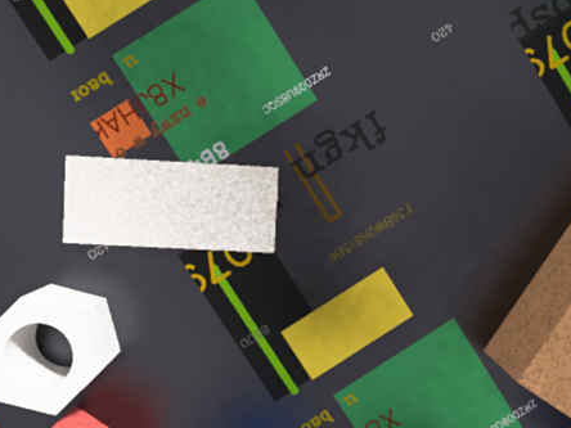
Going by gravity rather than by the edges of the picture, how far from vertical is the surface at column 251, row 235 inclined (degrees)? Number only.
90
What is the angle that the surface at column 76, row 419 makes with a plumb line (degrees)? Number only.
0
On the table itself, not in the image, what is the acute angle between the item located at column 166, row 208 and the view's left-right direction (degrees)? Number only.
3
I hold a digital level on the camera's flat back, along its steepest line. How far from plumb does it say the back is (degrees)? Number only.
85
